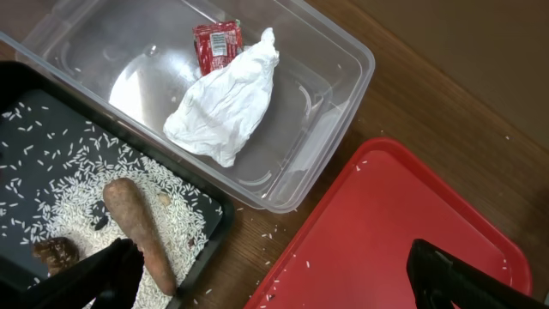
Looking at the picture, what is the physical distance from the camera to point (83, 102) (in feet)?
0.960

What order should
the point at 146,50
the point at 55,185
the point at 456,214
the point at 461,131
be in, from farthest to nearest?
1. the point at 461,131
2. the point at 456,214
3. the point at 146,50
4. the point at 55,185

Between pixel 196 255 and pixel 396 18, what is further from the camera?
pixel 396 18

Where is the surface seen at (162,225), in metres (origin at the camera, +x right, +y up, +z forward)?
(-0.119, -0.074, 0.294)

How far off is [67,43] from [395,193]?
433 millimetres

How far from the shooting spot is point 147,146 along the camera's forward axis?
0.302 meters

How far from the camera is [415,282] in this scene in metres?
0.091

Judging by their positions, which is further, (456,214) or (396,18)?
(396,18)

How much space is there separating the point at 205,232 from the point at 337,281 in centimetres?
16.3

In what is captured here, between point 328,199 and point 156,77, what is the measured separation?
251 millimetres

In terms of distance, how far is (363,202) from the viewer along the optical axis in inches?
13.75

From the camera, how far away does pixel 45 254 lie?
0.809 feet

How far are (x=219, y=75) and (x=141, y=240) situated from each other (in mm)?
184

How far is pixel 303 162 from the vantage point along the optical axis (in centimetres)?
29.0

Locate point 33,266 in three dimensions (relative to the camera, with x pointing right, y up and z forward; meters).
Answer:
(-0.230, -0.106, 0.263)

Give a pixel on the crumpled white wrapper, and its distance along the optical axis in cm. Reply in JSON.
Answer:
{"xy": [225, 107], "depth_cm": 29.9}

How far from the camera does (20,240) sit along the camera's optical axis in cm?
26.5

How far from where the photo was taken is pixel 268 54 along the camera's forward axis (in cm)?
29.1
